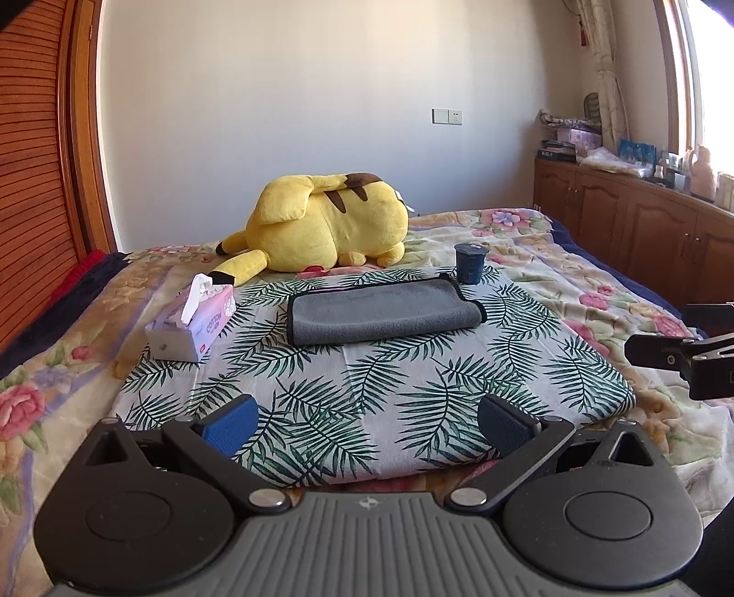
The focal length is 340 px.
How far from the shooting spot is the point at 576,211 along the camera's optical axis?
4.858 feet

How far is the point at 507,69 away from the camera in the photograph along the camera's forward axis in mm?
1448

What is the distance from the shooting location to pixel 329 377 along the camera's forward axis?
407mm

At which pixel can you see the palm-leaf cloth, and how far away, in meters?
(367, 395), 0.378 meters

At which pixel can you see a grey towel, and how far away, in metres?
(383, 315), 0.514 metres

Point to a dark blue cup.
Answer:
[470, 263]

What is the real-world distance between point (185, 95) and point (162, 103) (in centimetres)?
13.6

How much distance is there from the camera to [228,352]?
46.2 cm

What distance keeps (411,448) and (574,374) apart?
0.823ft

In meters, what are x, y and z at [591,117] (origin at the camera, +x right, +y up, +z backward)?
(1.355, 1.232, -1.500)

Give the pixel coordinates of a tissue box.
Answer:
[192,324]

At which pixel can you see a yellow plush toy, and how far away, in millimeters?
[328,223], 752 millimeters

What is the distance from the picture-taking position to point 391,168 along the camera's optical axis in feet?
5.518

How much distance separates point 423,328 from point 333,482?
10.53 inches

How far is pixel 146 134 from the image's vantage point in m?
1.333

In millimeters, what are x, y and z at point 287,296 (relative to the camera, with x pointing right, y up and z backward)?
(-153, 39, -615)

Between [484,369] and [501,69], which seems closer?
[484,369]

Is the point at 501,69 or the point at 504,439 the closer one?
the point at 504,439

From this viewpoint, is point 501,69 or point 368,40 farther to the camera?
point 501,69

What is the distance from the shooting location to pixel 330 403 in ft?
1.209

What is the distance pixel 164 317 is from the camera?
1.421 feet

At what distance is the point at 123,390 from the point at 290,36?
5.741 ft
